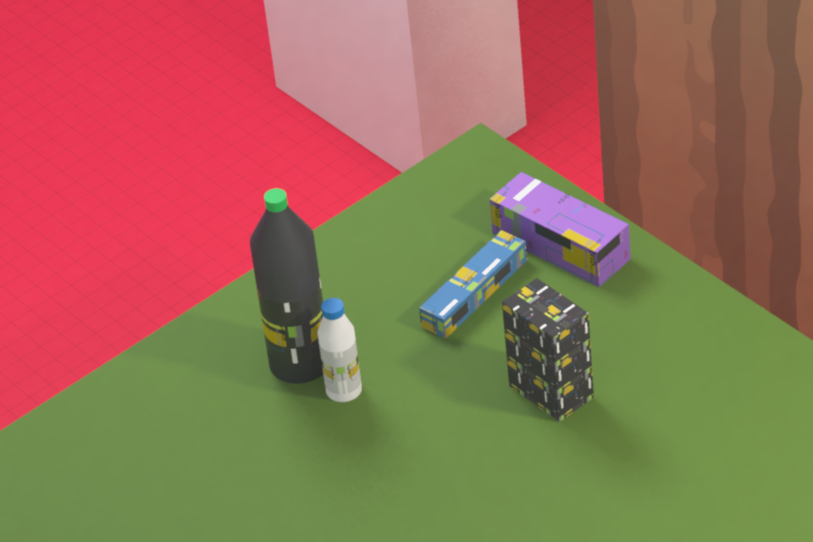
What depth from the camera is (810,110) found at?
4.492 m

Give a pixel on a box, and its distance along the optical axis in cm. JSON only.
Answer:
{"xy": [548, 349], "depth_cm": 416.3}

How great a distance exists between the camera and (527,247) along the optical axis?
4498 millimetres

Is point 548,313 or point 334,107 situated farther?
point 334,107

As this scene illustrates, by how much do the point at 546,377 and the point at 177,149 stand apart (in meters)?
1.871

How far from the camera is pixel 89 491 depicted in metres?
4.224

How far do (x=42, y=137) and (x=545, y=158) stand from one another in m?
0.976

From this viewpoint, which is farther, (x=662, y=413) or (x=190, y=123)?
(x=190, y=123)

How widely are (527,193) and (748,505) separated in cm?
63.6

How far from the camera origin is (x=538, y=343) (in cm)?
417.6

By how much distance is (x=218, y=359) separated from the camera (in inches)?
172.93

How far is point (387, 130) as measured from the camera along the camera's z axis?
5779mm

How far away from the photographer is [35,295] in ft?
18.568

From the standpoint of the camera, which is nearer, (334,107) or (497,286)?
(497,286)

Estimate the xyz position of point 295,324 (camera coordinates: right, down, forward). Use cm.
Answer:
(-15.1, 7.4, 426.7)

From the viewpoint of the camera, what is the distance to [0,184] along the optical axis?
5899mm

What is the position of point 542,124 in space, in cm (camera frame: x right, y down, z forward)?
(25.7, -27.8, 589.3)

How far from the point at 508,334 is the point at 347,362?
8.88 inches
